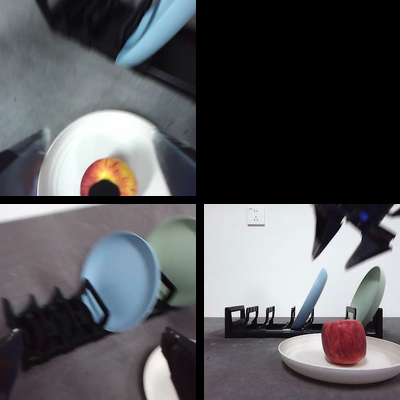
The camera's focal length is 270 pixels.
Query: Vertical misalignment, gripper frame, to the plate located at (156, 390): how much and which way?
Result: down: 280 mm
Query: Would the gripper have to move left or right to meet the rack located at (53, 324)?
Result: left
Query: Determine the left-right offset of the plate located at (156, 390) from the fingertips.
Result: right: 115 mm
